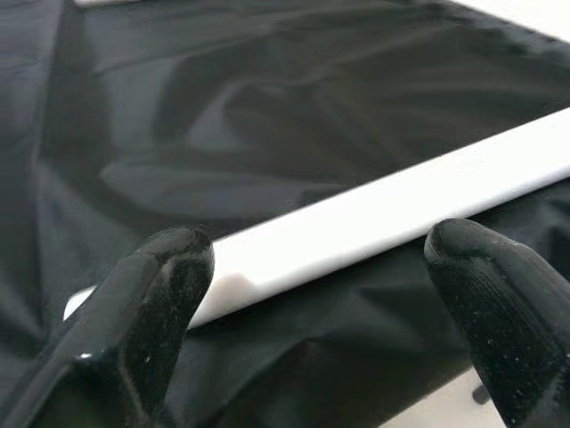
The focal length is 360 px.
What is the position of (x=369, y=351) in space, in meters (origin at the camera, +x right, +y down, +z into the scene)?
(0.032, 0.054, 0.141)

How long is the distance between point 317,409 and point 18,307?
0.120 m

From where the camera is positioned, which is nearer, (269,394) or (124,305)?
(124,305)

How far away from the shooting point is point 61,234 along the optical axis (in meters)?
0.165

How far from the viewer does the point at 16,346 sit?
127 mm

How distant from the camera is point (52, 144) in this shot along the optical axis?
22.0 centimetres

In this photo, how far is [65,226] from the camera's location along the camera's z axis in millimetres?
169

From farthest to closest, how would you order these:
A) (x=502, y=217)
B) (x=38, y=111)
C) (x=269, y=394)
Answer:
(x=38, y=111) > (x=502, y=217) > (x=269, y=394)

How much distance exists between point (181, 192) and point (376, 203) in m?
0.100

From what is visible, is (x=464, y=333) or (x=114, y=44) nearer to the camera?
(x=464, y=333)

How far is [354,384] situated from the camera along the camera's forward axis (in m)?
0.138

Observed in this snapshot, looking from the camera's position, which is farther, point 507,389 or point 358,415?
point 358,415

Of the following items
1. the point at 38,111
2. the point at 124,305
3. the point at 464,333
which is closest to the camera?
the point at 124,305

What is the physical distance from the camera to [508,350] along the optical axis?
2.72 inches

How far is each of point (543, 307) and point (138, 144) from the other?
217 millimetres

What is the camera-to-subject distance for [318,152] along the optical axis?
0.214 meters

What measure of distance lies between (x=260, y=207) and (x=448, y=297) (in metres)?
0.107

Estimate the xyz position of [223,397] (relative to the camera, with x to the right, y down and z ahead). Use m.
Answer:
(-0.021, 0.061, 0.120)

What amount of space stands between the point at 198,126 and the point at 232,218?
0.092 meters

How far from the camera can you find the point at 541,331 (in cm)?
6.1

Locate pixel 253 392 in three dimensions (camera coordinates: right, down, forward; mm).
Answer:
(-12, 61, 123)

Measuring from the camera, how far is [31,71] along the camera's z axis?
30.0 centimetres

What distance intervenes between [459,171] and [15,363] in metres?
0.192
